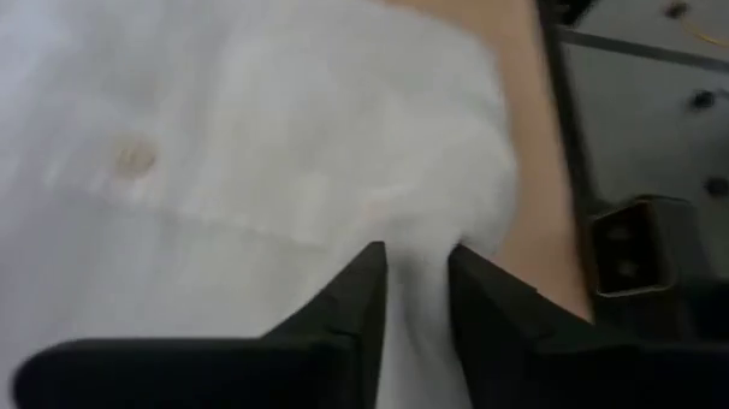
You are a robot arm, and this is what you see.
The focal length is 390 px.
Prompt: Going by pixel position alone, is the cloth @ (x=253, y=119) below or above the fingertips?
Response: above

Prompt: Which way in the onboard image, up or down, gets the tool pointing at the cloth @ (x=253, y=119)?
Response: up

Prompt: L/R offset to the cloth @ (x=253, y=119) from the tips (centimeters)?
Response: left 8.0

